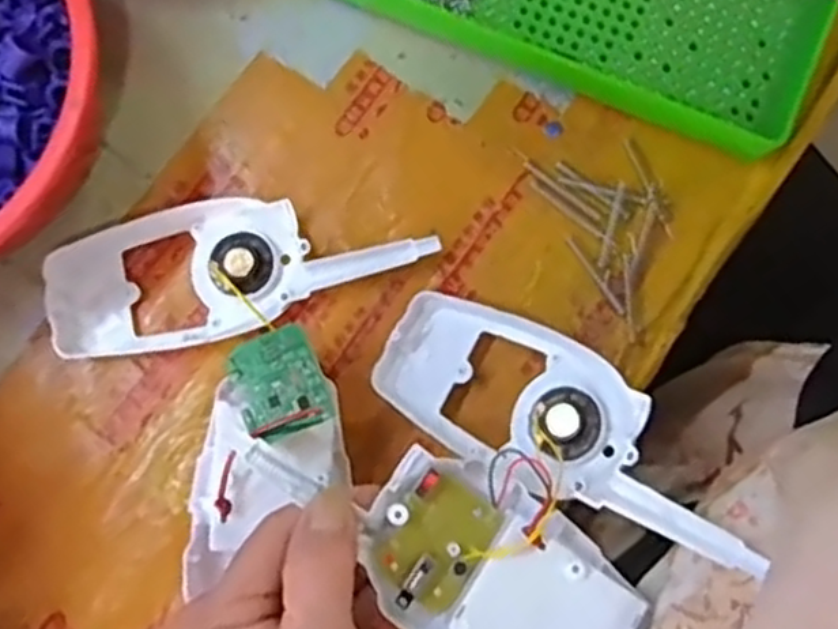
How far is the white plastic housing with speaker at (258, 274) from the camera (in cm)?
39.6
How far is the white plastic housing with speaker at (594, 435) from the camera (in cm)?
34.6
